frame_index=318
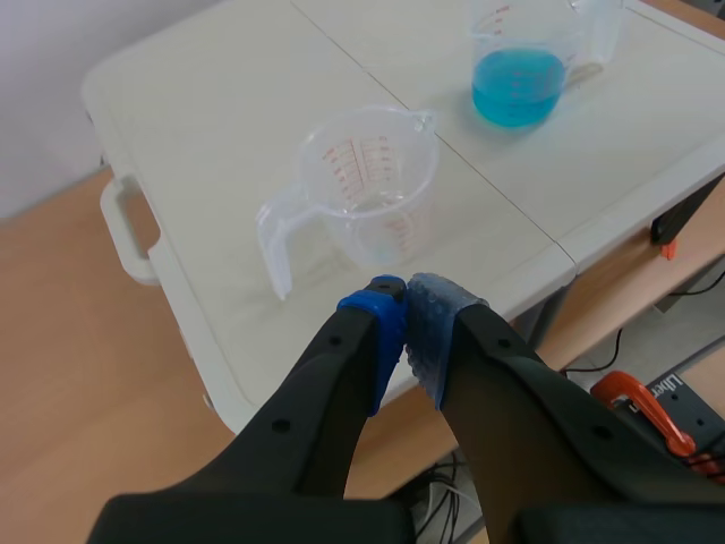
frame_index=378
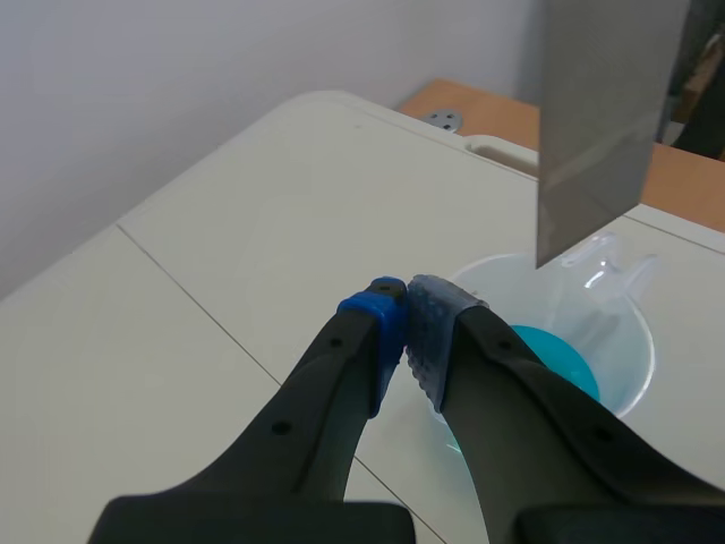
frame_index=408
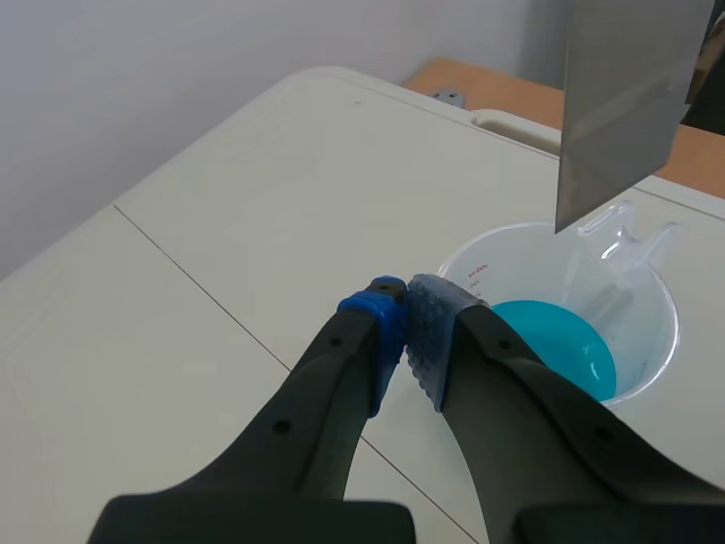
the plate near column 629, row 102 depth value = 11.4 cm
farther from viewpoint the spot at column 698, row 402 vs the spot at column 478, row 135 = the spot at column 478, row 135
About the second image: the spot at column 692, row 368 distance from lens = 25.1 cm
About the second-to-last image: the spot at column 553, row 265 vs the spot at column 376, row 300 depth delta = 11.7 cm
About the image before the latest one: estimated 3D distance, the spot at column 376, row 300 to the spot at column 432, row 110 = 81.6 cm
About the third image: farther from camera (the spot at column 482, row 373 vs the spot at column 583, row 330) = the spot at column 583, row 330
